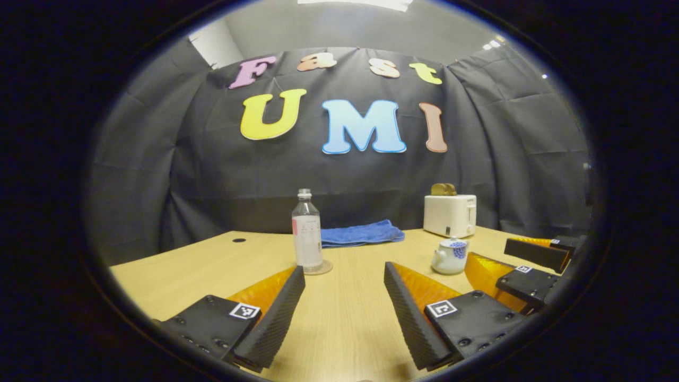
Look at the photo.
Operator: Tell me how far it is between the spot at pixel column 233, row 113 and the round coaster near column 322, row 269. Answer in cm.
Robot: ~97.7 cm
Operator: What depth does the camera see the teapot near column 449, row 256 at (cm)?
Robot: That's 27.6 cm.
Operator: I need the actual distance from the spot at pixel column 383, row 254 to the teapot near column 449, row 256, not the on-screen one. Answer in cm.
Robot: Around 22.0 cm.
